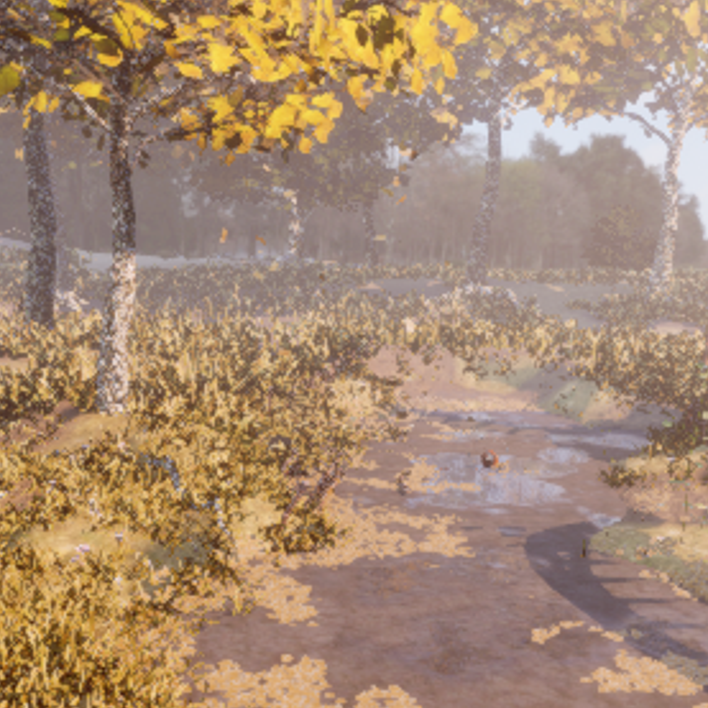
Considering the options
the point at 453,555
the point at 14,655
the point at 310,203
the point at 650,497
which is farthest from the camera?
the point at 310,203

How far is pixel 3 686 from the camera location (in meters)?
8.26

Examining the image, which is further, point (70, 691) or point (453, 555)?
point (453, 555)

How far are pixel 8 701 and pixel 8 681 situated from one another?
22.0 inches

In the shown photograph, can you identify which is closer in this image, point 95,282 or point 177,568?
point 177,568

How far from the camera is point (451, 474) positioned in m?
20.1

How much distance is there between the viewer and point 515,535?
15.2 m

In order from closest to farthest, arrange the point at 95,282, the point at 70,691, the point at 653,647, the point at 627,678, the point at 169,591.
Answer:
1. the point at 70,691
2. the point at 627,678
3. the point at 653,647
4. the point at 169,591
5. the point at 95,282

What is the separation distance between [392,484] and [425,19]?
9.52 meters

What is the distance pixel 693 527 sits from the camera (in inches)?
617

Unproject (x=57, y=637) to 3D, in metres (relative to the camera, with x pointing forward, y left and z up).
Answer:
(9.79, 3.70, -3.58)

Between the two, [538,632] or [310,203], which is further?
[310,203]

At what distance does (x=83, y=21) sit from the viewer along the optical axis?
47.2 ft

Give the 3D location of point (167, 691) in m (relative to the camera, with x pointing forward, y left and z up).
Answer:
(8.26, 1.98, -3.62)

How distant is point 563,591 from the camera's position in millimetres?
12388

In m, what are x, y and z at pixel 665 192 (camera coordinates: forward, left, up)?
(59.04, -21.71, 10.65)

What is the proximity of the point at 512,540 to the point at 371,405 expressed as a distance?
14.1m

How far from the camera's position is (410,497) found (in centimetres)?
1777

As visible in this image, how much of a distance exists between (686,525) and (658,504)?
1.63 meters

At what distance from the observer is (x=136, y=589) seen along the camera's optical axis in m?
11.4

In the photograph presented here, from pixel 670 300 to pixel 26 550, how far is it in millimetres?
54558

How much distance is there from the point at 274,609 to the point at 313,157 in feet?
152

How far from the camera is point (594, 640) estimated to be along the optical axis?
10621 millimetres
